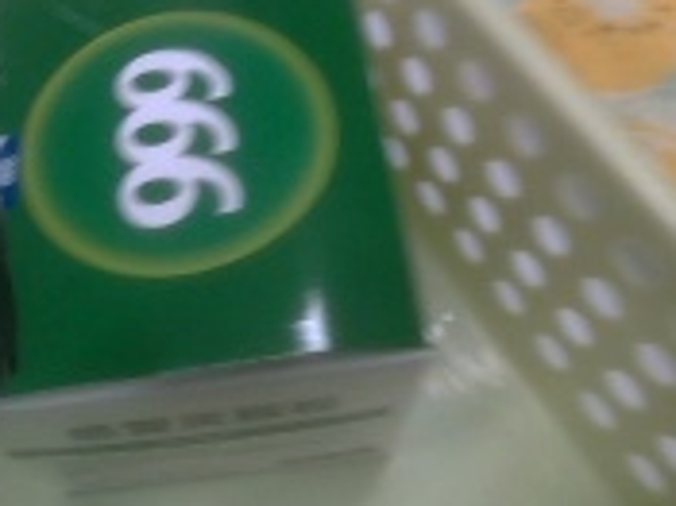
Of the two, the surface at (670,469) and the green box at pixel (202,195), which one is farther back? The surface at (670,469).
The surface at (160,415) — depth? ~137mm.
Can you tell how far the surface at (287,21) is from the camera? ~155mm.
